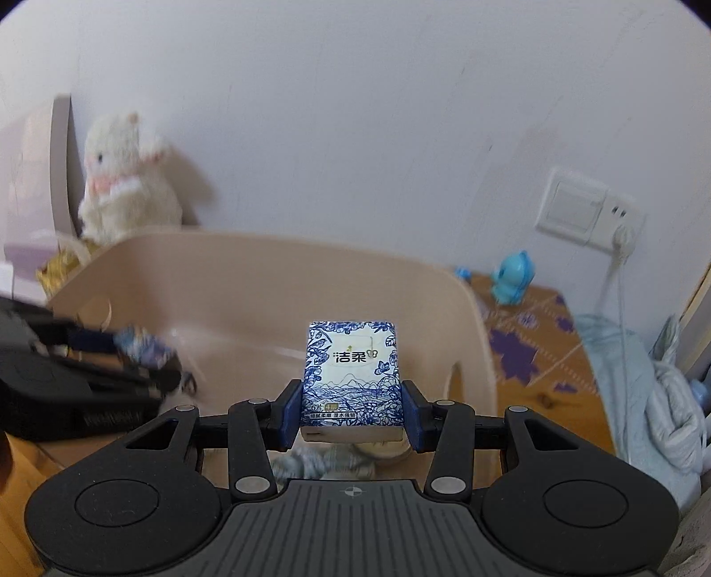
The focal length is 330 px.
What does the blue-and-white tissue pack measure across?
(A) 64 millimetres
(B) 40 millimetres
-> B
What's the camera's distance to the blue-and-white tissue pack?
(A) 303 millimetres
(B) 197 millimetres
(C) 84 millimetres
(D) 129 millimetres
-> D
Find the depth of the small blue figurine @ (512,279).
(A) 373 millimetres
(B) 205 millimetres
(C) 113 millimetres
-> A
